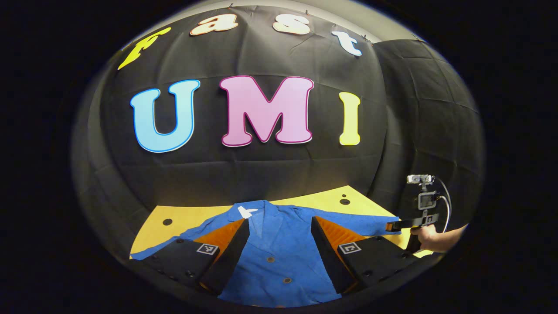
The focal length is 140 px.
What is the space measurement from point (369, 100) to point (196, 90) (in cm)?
91.3

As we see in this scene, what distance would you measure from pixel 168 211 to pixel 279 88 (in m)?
0.85

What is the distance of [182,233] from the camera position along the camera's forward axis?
1.183 ft

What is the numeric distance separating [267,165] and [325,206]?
35.8 centimetres

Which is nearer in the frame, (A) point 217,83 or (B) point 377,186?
(A) point 217,83

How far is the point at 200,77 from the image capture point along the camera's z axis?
394mm

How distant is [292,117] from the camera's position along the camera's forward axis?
0.55 m

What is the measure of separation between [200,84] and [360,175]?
1.03 metres

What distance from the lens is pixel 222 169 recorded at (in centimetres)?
54.8

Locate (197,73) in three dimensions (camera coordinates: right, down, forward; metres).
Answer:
(-0.322, -0.391, 0.383)

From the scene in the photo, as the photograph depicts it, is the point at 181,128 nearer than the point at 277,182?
Yes

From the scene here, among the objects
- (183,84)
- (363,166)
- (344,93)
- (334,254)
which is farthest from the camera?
(363,166)

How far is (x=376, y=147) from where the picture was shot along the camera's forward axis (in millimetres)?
767

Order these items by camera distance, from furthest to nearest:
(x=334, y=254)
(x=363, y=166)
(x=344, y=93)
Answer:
(x=363, y=166) → (x=344, y=93) → (x=334, y=254)

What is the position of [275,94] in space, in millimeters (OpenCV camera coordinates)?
(-13, -290, 499)

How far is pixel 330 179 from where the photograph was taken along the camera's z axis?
72.5 cm

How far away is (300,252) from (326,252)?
37.2 cm

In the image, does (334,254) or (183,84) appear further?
(183,84)

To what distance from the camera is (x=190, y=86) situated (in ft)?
1.29

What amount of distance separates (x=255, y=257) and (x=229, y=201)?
1.161 ft

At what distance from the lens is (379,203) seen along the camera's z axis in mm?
861

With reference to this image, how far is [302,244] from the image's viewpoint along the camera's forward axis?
39.4 cm

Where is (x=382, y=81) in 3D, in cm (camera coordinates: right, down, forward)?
(79.8, -67.6, 67.1)
